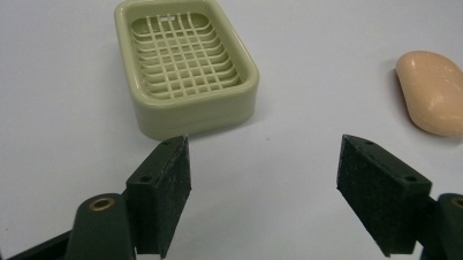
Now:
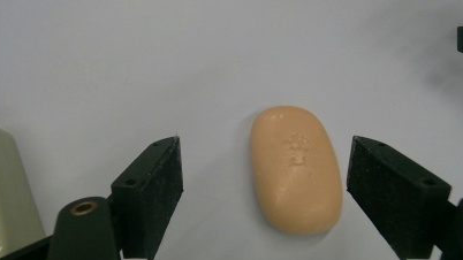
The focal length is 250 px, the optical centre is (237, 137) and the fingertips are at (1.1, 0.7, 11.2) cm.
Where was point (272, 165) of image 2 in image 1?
[425, 80]
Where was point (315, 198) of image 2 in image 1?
[462, 106]
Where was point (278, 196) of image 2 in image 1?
[432, 102]
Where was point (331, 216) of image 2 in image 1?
out of view
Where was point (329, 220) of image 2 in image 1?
out of view
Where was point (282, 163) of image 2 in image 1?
[435, 79]
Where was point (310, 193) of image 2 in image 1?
[459, 102]
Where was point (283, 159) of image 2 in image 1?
[434, 77]
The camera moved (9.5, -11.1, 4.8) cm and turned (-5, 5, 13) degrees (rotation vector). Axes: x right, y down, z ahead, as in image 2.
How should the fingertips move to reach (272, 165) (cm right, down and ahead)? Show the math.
Same point in image 1: (425, 80)
Lens distortion: small
Corrected for the turn = (425, 80) rotated by (5, -5, -13) degrees = (379, 23)
Shift in y = 23 - 165 = -142 px
Pixels from centre = 23 - 137 = -114 px
Depth = (focal length * move down - pixels from centre * move ahead) / shift = (250 * (-11.1) - (-114) * 4.8) / (-142) = (-2775 - (-547.2)) / (-142) = -2227.8 / (-142) = 15.7 cm
Right of the camera = (x - centre x) * depth / focal length = (272 - 237) * 15.7 / 250 = 2.2 cm
Down from the camera = (y - centre y) * depth / focal length = (165 - 137) * 15.7 / 250 = 1.8 cm
From the fingertips = (right, down, depth) - fingertips = (2.2, 1.8, 15.7) - (1.1, 0.7, 11.2) = (1.1, 1.1, 4.5) cm
Between the fingers? no
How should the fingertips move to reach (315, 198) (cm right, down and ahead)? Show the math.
Same point in image 1: (462, 106)
Lens distortion: small
Corrected for the turn = (462, 106) rotated by (5, -5, -13) degrees = (416, 41)
Shift in y = 41 - 198 = -157 px
Pixels from centre = 41 - 137 = -96 px
Depth = (focal length * move down - pixels from centre * move ahead) / shift = (250 * (-11.1) - (-96) * 4.8) / (-157) = (-2775 - (-460.8)) / (-157) = -2314.2 / (-157) = 14.7 cm
Right of the camera = (x - centre x) * depth / focal length = (315 - 237) * 14.7 / 250 = 4.6 cm
Down from the camera = (y - centre y) * depth / focal length = (198 - 137) * 14.7 / 250 = 3.6 cm
From the fingertips = (right, down, depth) - fingertips = (4.6, 3.6, 14.7) - (1.1, 0.7, 11.2) = (3.5, 2.9, 3.5) cm
Between the fingers? no
